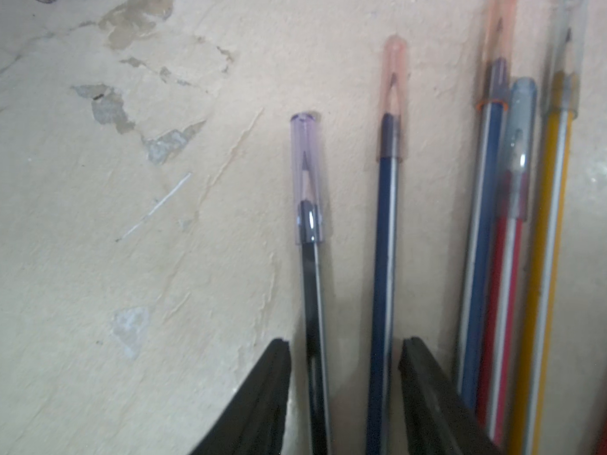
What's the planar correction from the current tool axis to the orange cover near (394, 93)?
1.9 cm to the right, 6.9 cm up.
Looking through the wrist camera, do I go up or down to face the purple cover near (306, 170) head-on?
Up.
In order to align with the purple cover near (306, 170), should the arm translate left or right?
Left.
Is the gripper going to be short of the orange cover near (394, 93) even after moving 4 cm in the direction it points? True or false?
True.
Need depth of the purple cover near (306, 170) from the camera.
11.7 cm.
